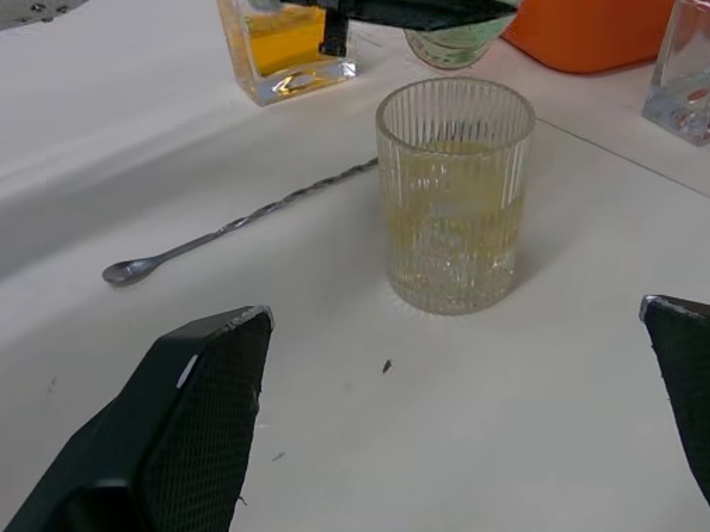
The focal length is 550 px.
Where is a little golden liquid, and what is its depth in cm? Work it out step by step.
Position in the image: (453, 207)
Edges: (388, 231), (520, 222)
Size in pixels = sqrt((520 - 388)**2 + (231 - 222)**2) = 132 px
Physical size ~ 6.2 cm
Depth = focal length * physical size / size in pixels = 550 * 6.2 / 132 = 25.8 cm
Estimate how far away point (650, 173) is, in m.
0.36
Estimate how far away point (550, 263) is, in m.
0.30
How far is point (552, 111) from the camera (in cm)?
42.3
